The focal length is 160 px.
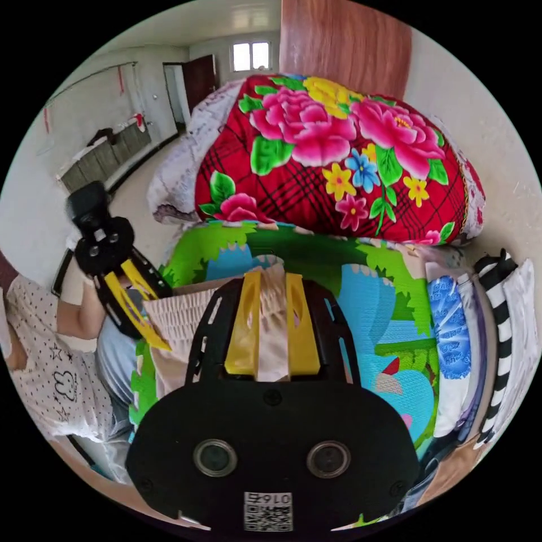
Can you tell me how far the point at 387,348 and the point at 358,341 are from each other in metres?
0.075

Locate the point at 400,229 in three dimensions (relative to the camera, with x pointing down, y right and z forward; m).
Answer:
(-0.112, 0.308, 0.306)

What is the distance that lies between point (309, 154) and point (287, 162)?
5.4cm

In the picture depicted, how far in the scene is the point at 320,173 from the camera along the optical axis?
0.285 metres

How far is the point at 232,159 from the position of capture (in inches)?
10.92

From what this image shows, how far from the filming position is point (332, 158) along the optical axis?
0.276m

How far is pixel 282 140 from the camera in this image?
271mm

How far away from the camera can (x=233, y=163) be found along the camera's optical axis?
280mm

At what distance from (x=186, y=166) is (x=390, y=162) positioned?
484 millimetres

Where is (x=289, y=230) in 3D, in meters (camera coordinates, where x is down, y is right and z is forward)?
(-0.107, 0.038, 0.369)

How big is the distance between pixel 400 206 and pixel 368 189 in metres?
0.093

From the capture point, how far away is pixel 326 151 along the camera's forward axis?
272 millimetres

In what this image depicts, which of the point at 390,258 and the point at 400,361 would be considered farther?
the point at 390,258

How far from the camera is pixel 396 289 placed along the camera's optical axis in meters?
0.313

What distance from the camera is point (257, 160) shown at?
278 mm

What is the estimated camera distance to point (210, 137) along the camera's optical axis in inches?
10.67

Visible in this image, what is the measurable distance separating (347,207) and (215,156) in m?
0.308

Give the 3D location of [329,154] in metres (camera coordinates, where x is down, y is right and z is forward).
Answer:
(-0.260, 0.121, 0.274)

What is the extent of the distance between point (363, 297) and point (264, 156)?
14.19 inches
